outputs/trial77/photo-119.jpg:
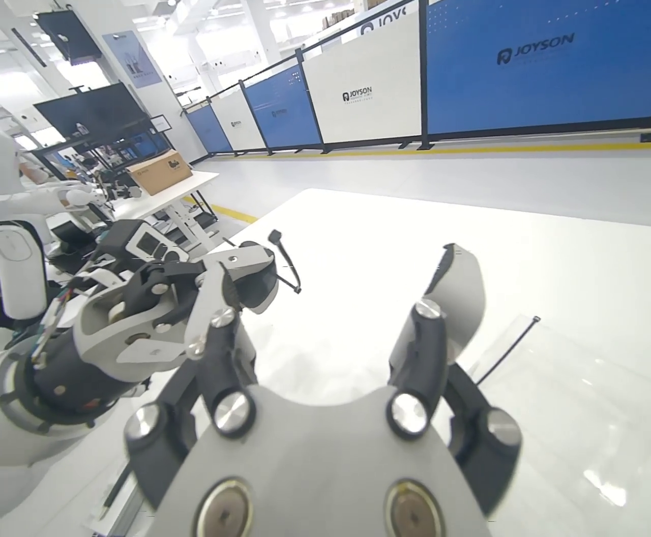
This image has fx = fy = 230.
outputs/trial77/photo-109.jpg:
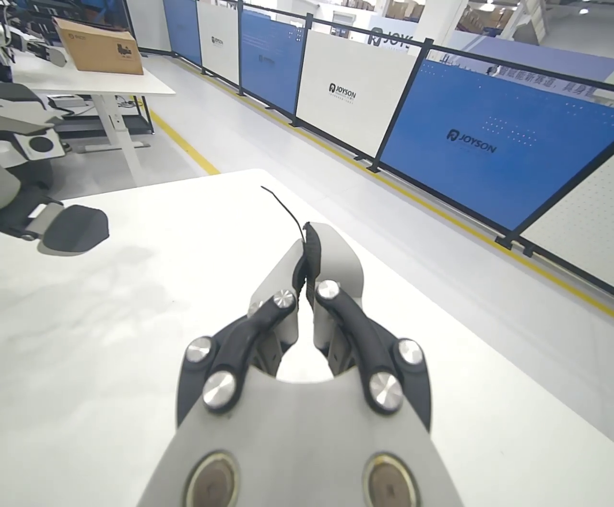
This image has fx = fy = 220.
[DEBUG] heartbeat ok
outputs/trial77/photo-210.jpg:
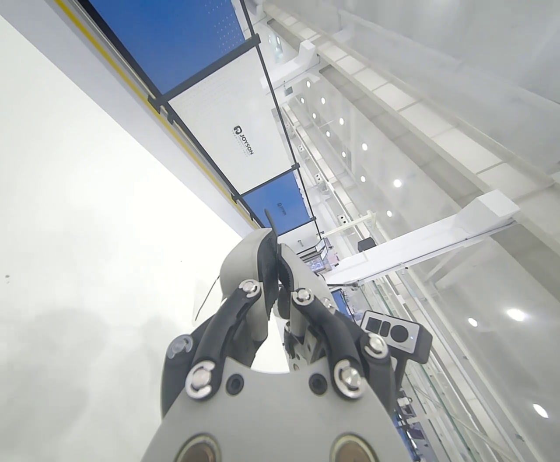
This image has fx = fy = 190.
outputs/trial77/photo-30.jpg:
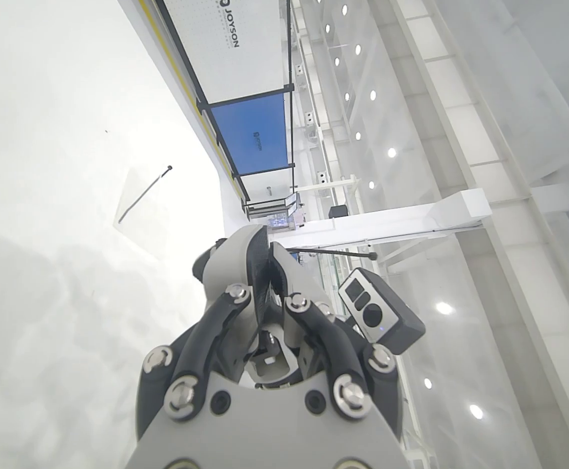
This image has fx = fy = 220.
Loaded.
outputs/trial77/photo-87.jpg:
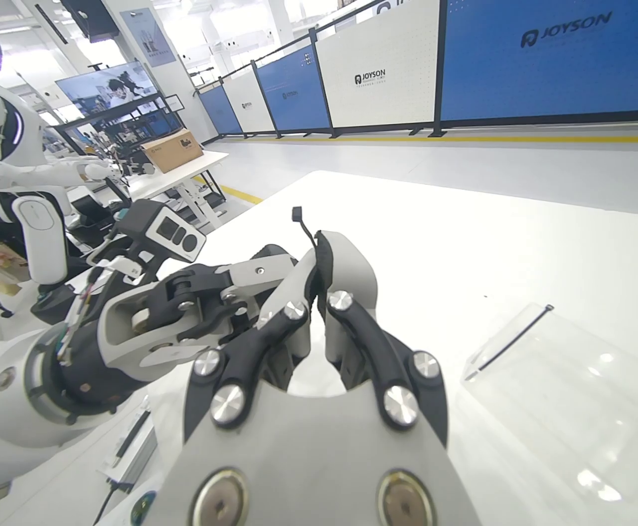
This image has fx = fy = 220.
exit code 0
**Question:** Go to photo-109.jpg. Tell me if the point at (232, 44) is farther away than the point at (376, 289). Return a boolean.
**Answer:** True

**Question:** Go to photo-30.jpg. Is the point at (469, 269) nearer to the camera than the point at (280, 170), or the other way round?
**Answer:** The point at (280, 170).

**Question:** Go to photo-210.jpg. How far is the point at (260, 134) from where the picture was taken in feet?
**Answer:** 6 feet.

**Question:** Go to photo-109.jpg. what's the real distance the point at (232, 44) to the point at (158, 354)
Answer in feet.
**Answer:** 13 feet.

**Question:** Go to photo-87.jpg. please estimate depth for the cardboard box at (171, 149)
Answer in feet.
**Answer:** 5 feet.

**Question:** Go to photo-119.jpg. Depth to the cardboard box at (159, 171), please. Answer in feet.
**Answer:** 5 feet.

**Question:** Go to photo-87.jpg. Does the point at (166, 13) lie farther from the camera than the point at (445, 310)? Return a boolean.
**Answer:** True

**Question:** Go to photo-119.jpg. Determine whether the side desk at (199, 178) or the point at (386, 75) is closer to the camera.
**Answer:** The side desk at (199, 178).

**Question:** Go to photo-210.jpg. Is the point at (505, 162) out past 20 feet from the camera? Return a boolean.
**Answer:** False

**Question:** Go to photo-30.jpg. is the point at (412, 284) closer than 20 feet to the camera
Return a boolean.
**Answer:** True

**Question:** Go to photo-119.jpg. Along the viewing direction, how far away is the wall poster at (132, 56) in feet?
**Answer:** 10 feet.

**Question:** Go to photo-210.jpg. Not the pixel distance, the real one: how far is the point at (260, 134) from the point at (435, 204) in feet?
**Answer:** 12 feet.

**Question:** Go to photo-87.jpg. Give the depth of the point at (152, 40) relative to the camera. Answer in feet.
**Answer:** 10 feet.

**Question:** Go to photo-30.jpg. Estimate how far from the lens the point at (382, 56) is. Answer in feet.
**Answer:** 14 feet.

